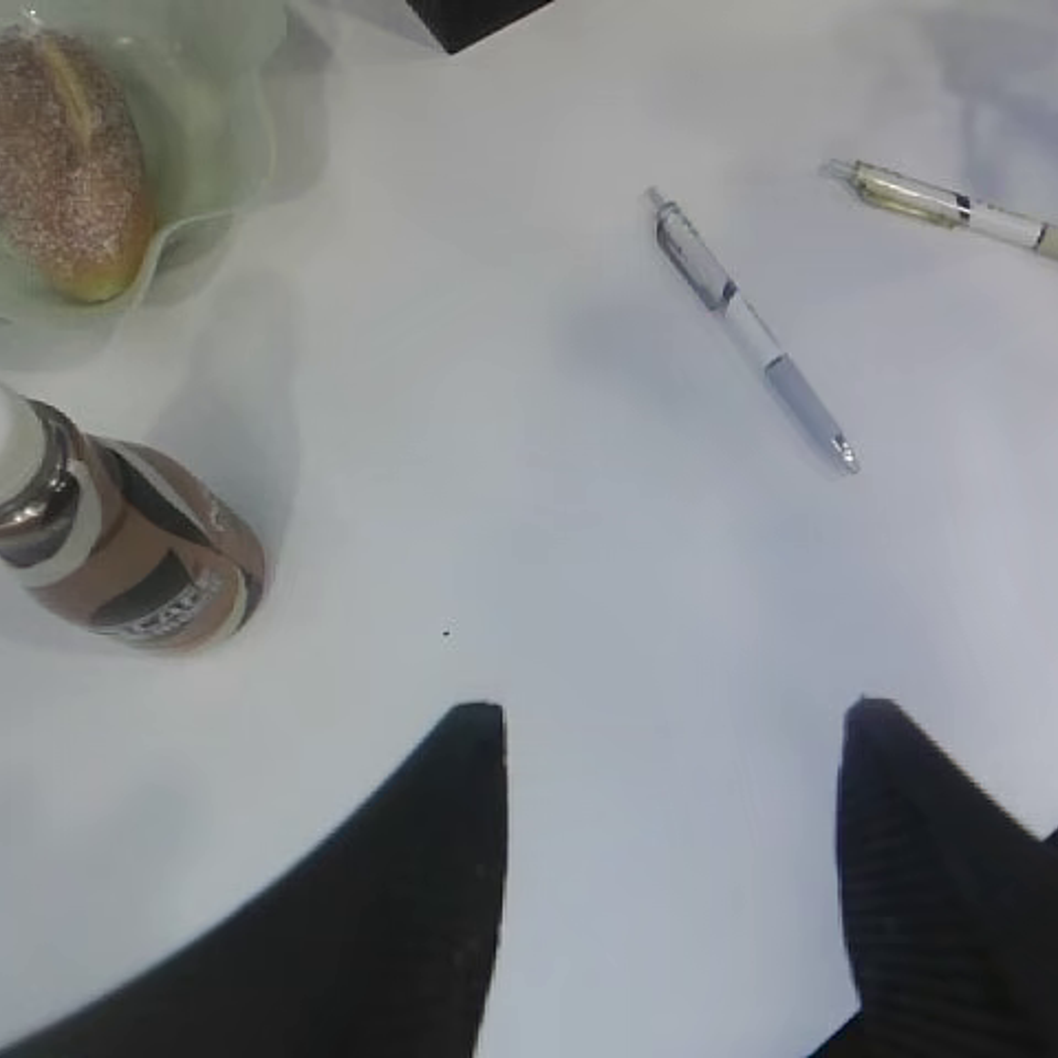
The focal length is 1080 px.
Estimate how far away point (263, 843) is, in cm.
38.0
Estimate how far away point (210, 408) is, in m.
0.426
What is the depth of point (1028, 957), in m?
0.072
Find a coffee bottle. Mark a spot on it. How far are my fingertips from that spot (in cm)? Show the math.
Where the fingertips would meet: pixel (673, 778), depth ≈ 12.0 cm
Coffee bottle: pixel (111, 534), depth ≈ 29.9 cm
Forward = object depth − fingertip depth = 29.9 − 12.0 = 17.9 cm
Right of the fingertips ≈ -15.0 cm
Down from the fingertips ≈ -2.0 cm
Straight-line distance = √(forward² + right² + down²) = √(17.9² + (-15.0)² + (-2.0)²) = 23.4 cm
